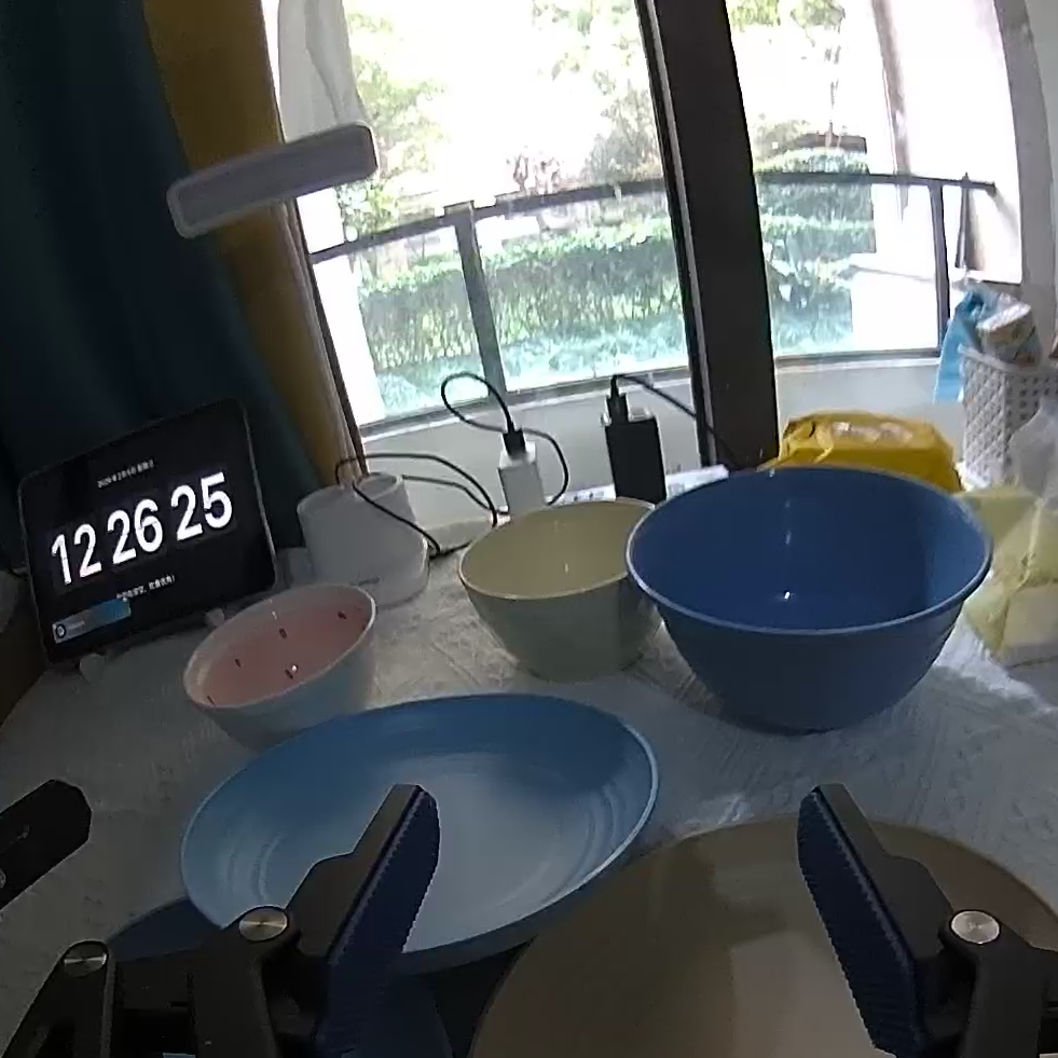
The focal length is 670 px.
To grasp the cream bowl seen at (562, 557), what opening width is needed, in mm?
83 mm

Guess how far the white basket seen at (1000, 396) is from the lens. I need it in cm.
41.4 cm

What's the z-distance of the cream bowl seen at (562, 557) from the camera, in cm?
41.0 cm

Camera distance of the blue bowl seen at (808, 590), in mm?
361 mm

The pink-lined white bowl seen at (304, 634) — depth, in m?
0.383 m

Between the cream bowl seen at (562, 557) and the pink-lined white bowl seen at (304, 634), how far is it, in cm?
17.1 cm

